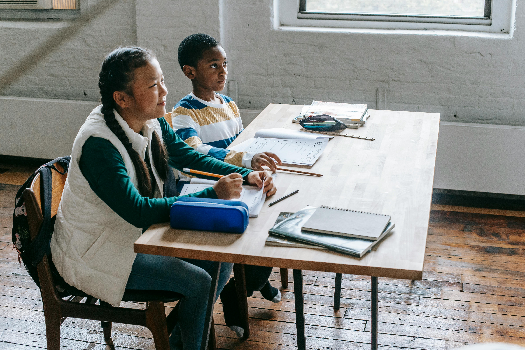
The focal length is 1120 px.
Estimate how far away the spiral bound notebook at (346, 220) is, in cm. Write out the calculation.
Opposite edges: (310, 217), (384, 228)
Actual span across the line of sight ~ 21.2 cm
Apparent span = sqrt((384 - 310)**2 + (228 - 217)**2) = 75 px
Distance from the camera = focal length * actual span / apparent span = 1120 * 21.2 / 75 = 316.6 cm
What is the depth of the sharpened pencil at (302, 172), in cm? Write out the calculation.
Opposite edges: (276, 168), (322, 175)
Actual span across the line of sight ~ 15.0 cm
Apparent span = sqrt((322 - 276)**2 + (175 - 168)**2) = 47 px
Distance from the camera = focal length * actual span / apparent span = 1120 * 15.0 / 47 = 357.4 cm
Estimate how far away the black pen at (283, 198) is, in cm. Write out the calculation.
Opposite edges: (268, 205), (298, 190)
Actual span across the line of sight ~ 10.2 cm
Apparent span = sqrt((298 - 268)**2 + (205 - 190)**2) = 34 px
Distance from the camera = focal length * actual span / apparent span = 1120 * 10.2 / 34 = 336.0 cm
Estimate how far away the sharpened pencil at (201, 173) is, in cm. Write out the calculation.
Opposite edges: (182, 169), (221, 177)
Actual span across the line of sight ~ 12.5 cm
Apparent span = sqrt((221 - 182)**2 + (177 - 169)**2) = 40 px
Distance from the camera = focal length * actual span / apparent span = 1120 * 12.5 / 40 = 350.0 cm
